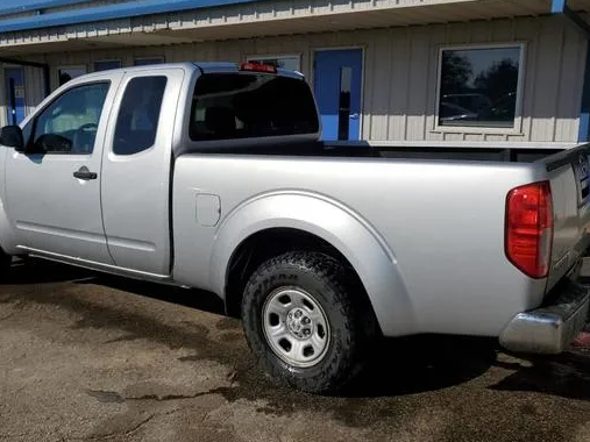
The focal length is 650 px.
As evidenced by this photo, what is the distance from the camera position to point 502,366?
415 centimetres

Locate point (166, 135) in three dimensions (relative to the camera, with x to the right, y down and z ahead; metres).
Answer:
(-0.83, -0.55, 4.16)

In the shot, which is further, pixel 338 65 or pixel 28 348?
pixel 338 65

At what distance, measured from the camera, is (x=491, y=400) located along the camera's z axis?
3653mm

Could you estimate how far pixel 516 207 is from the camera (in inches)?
115

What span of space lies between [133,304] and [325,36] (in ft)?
24.6

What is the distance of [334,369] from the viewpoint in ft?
11.4

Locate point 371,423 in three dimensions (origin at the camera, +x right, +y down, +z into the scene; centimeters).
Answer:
(39, 105, 334)

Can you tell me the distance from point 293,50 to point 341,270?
29.4ft

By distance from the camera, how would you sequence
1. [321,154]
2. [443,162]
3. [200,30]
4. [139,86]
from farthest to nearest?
[200,30] → [321,154] → [139,86] → [443,162]

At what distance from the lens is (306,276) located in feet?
11.4

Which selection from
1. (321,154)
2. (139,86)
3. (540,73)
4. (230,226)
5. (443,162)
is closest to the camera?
(443,162)

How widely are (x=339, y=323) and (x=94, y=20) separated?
1060 centimetres

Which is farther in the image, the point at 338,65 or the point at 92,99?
the point at 338,65

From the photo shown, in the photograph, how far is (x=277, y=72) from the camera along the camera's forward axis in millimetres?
5113

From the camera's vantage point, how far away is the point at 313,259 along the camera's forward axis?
353 cm

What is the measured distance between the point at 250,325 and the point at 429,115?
7596 mm

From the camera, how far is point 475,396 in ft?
12.2

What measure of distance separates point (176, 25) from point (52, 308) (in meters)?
7.25

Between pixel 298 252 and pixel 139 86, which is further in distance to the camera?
pixel 139 86

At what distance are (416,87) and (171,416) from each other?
8.34 metres

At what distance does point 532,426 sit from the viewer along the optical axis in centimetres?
335

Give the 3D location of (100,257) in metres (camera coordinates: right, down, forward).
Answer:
(-1.42, 0.27, 4.66)
